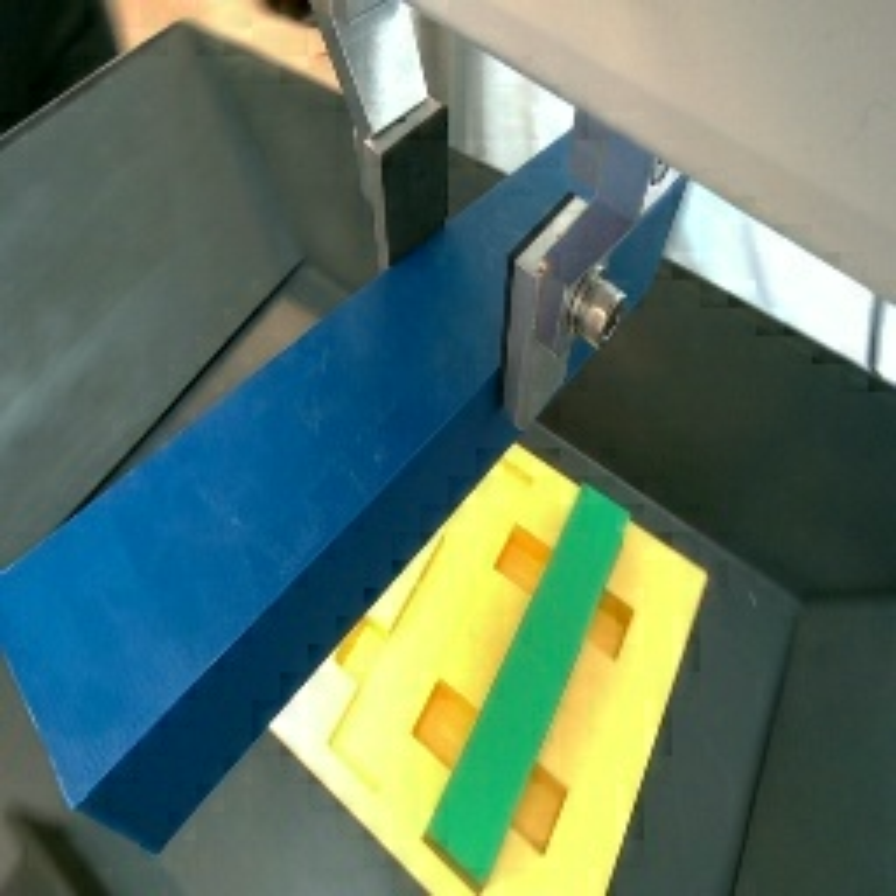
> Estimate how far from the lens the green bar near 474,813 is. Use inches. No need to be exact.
12 inches
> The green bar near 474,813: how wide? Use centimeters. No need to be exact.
4 centimeters
